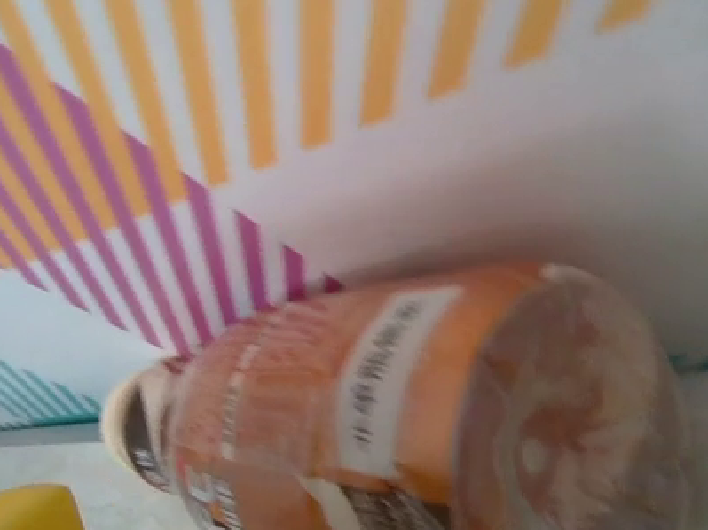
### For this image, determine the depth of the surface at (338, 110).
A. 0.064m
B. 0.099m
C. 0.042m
B

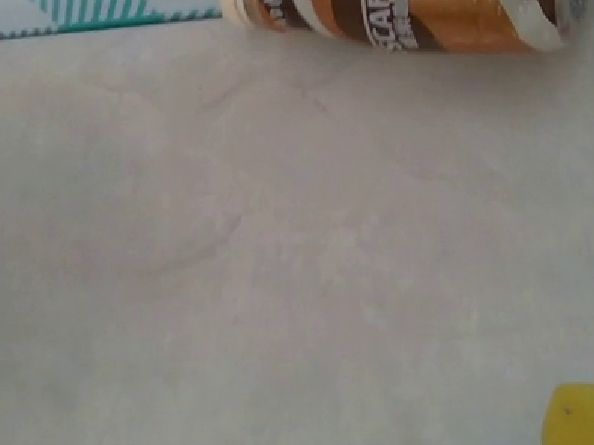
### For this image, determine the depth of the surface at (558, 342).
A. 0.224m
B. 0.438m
A

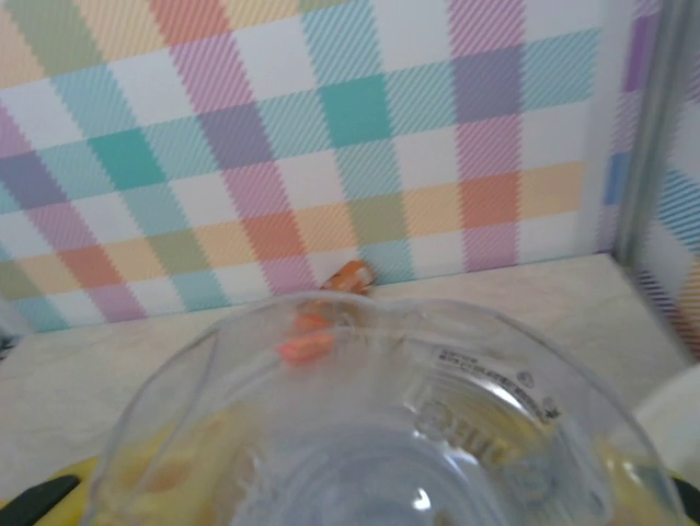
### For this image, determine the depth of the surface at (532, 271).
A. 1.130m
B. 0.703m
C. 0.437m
B

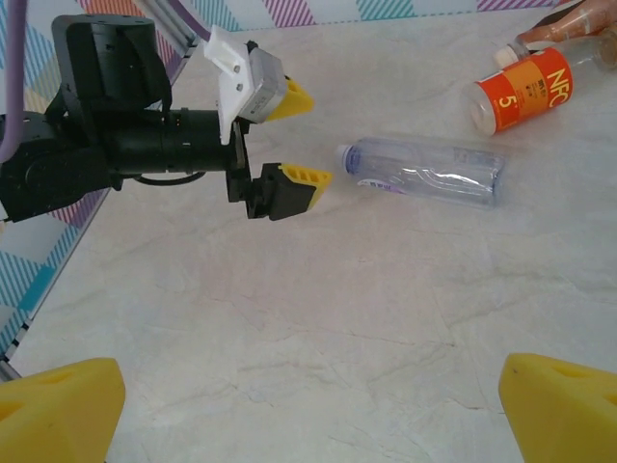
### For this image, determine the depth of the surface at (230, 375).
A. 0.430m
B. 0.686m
A

